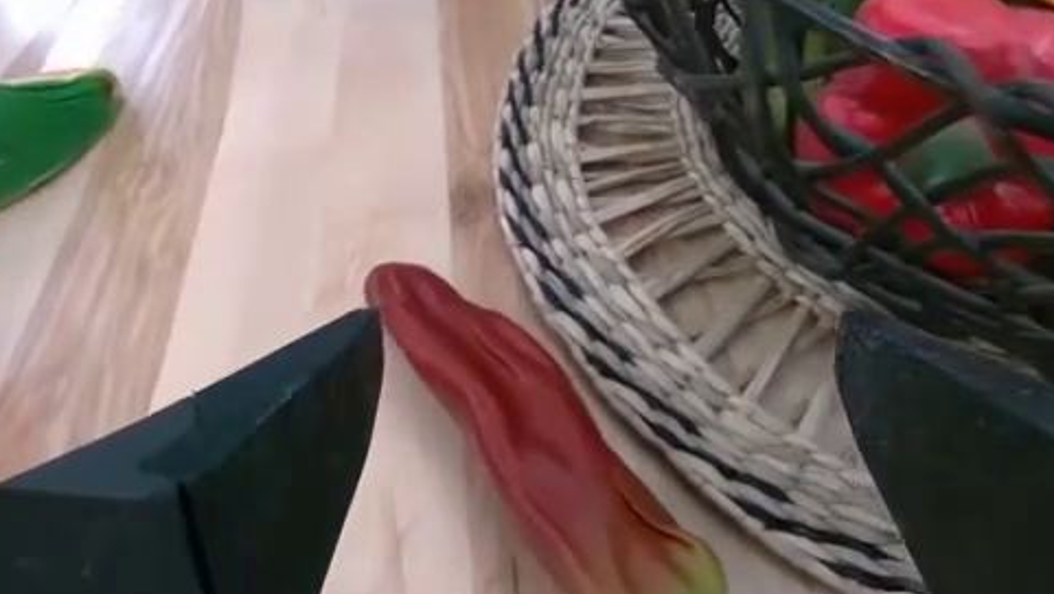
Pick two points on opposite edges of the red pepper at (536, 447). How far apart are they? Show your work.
Actual span ≈ 2.7 cm
Edges: (495, 482), (585, 408)
Apparent span = √((585 - 495)² + (482 - 408)²) = 117 px
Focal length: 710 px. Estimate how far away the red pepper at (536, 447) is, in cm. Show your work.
Distance = focal length × actual span / apparent span = 710 × 2.7 / 117 = 16.4 cm
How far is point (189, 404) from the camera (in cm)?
7.3
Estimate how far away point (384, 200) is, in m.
0.254
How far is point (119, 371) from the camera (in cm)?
21.0
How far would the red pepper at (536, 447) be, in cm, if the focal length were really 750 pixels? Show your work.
Distance = focal length × actual span / apparent span = 750 × 2.7 / 117 = 17.3 cm
